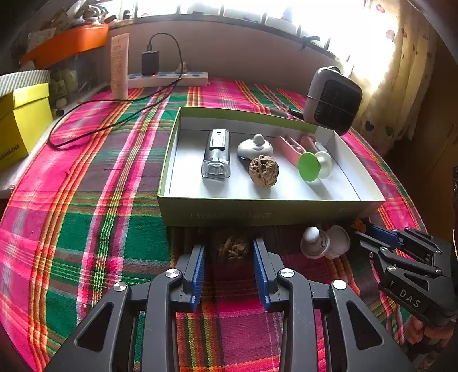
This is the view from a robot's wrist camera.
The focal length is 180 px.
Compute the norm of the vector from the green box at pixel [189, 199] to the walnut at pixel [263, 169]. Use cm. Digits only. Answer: 7.9
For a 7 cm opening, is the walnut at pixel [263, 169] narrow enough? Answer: Yep
